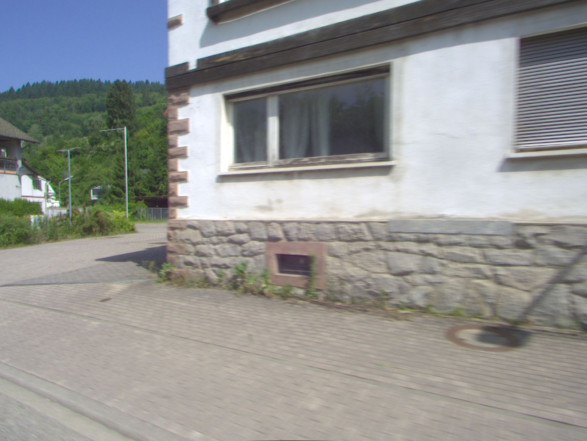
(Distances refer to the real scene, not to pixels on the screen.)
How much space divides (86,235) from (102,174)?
220 ft

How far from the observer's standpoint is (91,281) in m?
7.52

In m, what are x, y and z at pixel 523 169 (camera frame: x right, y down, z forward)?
(2.77, -0.59, 4.39)

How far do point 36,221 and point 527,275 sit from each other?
21.9 metres

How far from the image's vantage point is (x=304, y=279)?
18.6 feet

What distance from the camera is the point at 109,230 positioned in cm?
2242

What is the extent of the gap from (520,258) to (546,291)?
445 mm

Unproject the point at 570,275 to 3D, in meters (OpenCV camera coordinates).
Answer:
(3.15, 0.60, 4.12)

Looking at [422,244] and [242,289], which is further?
[242,289]

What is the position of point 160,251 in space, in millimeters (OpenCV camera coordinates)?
(-4489, 1003, 12065)

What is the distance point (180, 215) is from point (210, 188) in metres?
0.86

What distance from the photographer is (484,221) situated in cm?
452

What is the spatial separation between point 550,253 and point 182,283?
221 inches

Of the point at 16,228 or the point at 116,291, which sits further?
the point at 16,228

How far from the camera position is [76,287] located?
7114 mm

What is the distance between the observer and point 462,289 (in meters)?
4.62

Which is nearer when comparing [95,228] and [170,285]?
[170,285]

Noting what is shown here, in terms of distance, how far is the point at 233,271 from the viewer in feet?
20.6

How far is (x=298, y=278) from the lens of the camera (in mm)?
5715

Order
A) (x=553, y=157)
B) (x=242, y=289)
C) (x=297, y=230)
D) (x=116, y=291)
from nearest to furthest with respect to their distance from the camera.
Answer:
(x=553, y=157) < (x=297, y=230) < (x=242, y=289) < (x=116, y=291)

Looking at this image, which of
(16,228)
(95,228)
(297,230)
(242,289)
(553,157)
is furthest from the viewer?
(95,228)

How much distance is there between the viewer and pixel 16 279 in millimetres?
8597

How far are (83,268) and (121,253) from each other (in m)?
2.58
